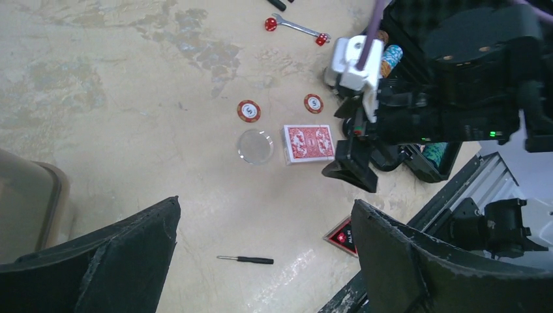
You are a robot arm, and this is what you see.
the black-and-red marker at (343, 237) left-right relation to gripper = Right.
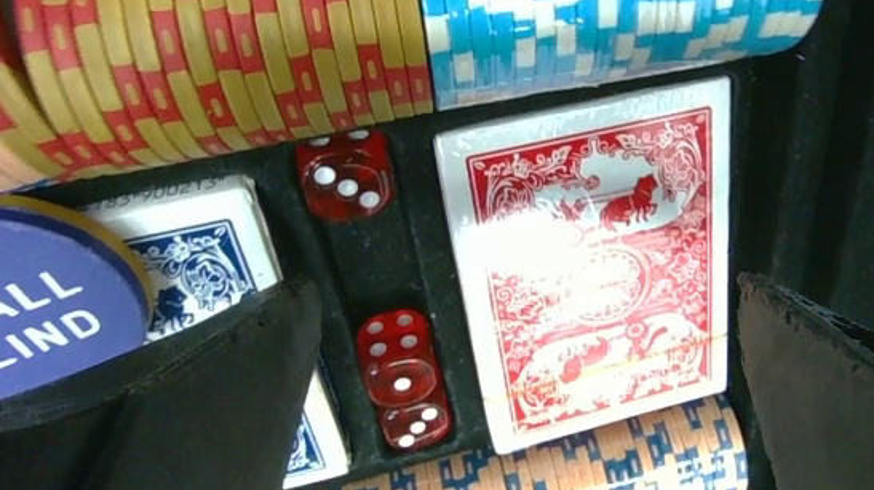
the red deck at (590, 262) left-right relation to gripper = Right.
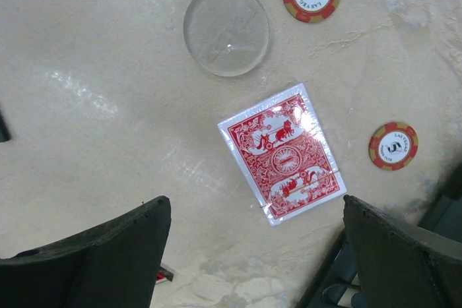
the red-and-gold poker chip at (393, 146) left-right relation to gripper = Right.
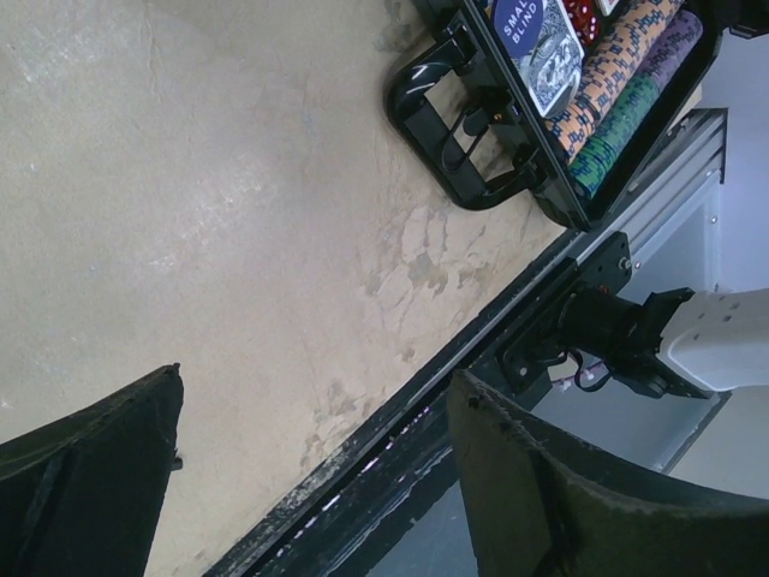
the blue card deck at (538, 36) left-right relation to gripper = Right.
